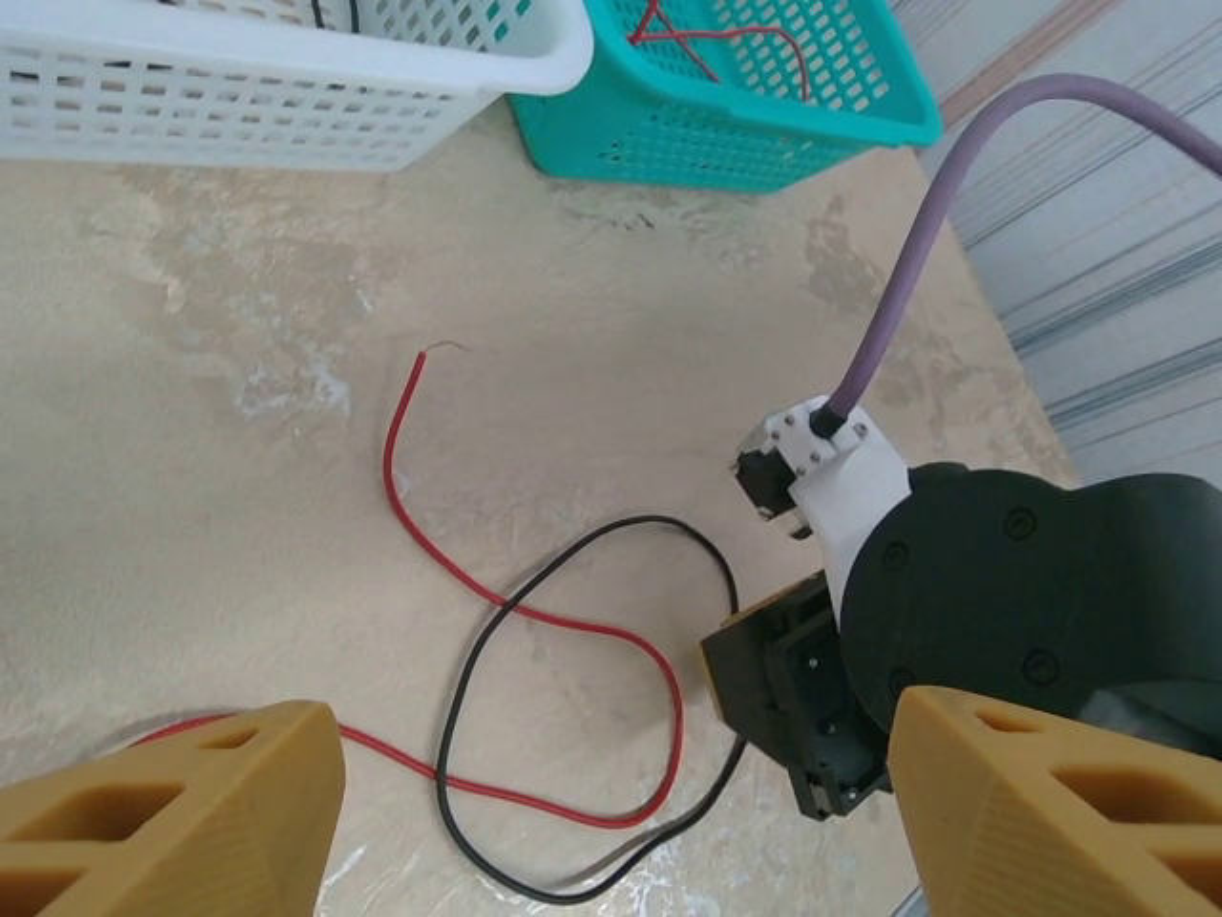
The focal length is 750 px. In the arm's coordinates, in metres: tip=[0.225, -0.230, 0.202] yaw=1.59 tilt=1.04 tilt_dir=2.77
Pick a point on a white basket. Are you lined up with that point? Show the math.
White basket: pixel (111, 81)
Going straight down, the gripper lands at: (285, 785)
Offset right in the image: about -0.098 m
Offset up in the image: about 0.179 m
Image right, in the arm's axes = (cos(yaw), sin(yaw)) = (cos(1.59), sin(1.59)) = (-0.019, 1.000)
Image up, in the arm's axes = (-sin(yaw), cos(yaw)) = (-1.000, -0.019)
Move = offset right * image right + offset up * image up = -0.098 * (-0.019, 1.000) + 0.179 * (-1.000, -0.019) = (-0.177, -0.101) m
New position = tip + move = (0.225, -0.230) + (-0.177, -0.101) = (0.048, -0.331) m
Distance to move = sqrt((-0.177)^2 + (-0.101)^2) = 0.204 m
Lined up (within 0.02 m)? 0.204 >= 0.02, so no
